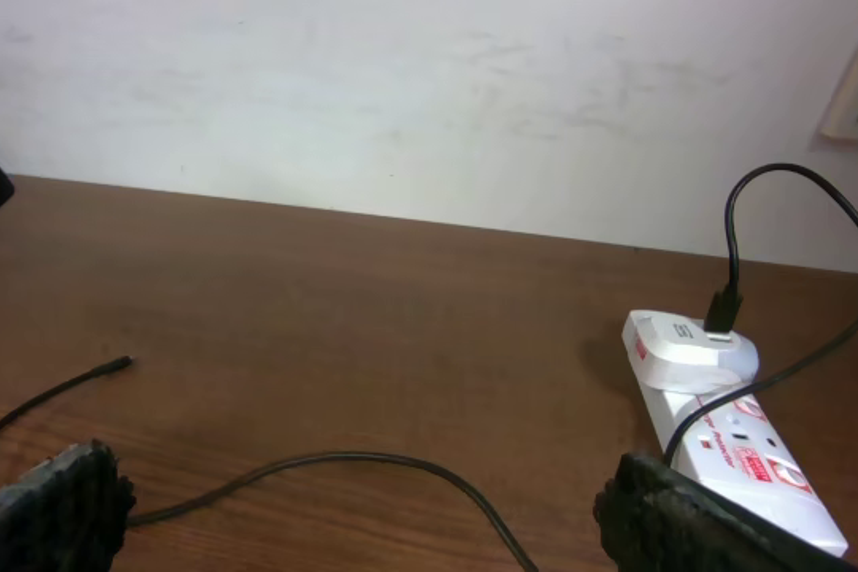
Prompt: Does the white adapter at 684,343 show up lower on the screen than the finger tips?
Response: No.

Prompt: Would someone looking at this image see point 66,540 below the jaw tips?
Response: Yes.

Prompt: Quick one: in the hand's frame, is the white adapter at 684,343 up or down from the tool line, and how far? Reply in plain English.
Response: The TCP, moving up or down in the gripper frame to center on the white adapter at 684,343, needs to go 9.9 centimetres down.

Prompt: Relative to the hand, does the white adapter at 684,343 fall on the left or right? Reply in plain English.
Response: In this image, the white adapter at 684,343 sits on the gripper's right.

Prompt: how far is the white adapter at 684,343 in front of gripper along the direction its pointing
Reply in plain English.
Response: Projected onto the approach axis, the distance from the fingertips to the white adapter at 684,343 comes to 21.1 centimetres.

